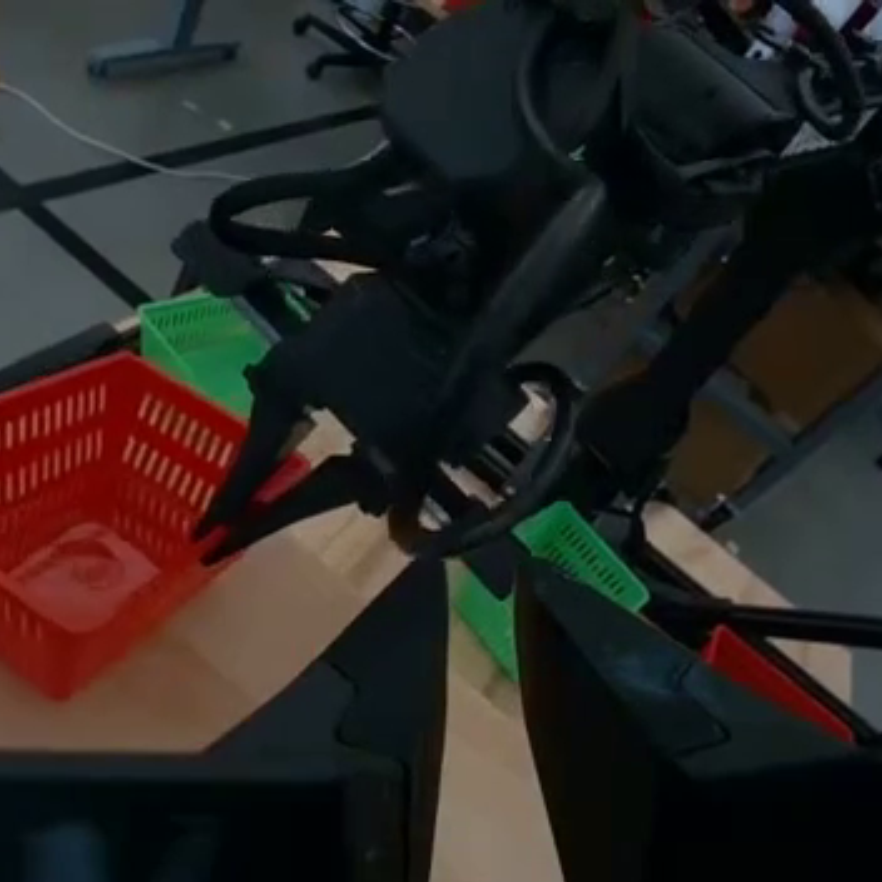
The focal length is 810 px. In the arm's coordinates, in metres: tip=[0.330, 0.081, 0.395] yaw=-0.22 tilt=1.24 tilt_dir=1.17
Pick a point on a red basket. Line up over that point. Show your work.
Red basket: pixel (36, 497)
Spot straight below the gripper: below the picture
Gap right in the picture ≈ -0.081 m
Gap up in the picture ≈ 0.194 m
Picture right, in the arm's axes = (cos(yaw), sin(yaw)) = (cos(-0.22), sin(-0.22)) = (0.976, -0.218)
Picture up, in the arm's axes = (-sin(yaw), cos(yaw)) = (0.218, 0.976)
Move = gap right × picture right + gap up × picture up = -0.081 × (0.976, -0.218) + 0.194 × (0.218, 0.976) = (-0.037, 0.207) m
Goal = tip + move = (0.330, 0.081) + (-0.037, 0.207) = (0.293, 0.288) m
Distance to move = √((-0.037)² + 0.207²) = 0.210 m
Lined up to begin with (within 0.02 m)? 0.210 ≥ 0.02, so no
